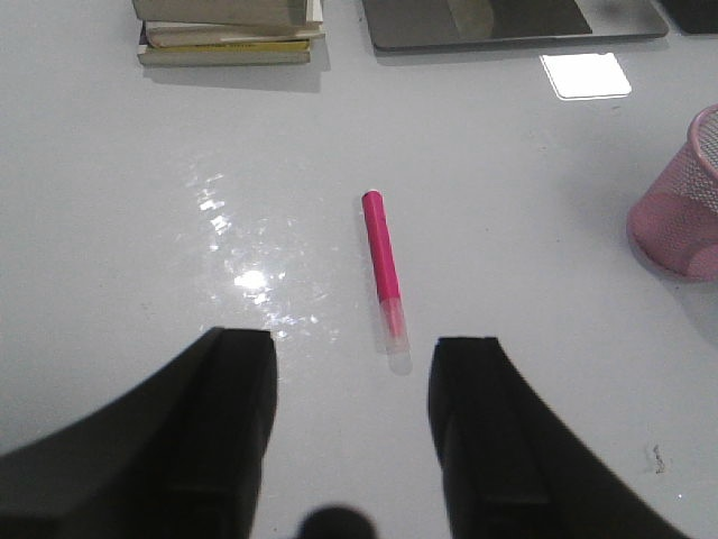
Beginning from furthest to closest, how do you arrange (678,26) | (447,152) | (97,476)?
(678,26) → (447,152) → (97,476)

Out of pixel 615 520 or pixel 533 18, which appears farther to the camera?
pixel 533 18

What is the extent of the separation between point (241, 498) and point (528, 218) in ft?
1.268

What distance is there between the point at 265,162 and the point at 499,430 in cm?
39.2

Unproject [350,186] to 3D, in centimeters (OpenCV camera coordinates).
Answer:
(-0.8, -4.6, 44.4)

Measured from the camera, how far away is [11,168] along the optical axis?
0.435 meters

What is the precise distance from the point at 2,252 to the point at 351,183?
0.847ft

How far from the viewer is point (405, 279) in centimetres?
39.9

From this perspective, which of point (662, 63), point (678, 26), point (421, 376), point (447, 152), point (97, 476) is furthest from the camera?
point (678, 26)

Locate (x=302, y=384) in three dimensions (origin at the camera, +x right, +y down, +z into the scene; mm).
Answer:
(-37, 90, 353)

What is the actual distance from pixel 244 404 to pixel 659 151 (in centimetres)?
48.9

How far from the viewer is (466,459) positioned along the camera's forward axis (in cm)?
8.2

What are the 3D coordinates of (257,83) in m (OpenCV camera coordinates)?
(-0.093, -0.146, 0.503)

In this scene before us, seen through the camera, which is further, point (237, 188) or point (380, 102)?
point (380, 102)

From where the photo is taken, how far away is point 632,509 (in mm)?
70

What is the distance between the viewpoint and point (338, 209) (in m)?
0.430

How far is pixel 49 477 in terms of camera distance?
66 mm

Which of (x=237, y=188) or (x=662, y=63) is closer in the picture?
(x=237, y=188)

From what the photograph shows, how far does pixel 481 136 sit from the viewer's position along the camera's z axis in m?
0.480

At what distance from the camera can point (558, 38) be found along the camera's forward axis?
1.793ft

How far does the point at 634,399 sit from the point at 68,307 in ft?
1.242

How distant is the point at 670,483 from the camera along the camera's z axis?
332 millimetres

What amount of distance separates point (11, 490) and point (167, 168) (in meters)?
0.407
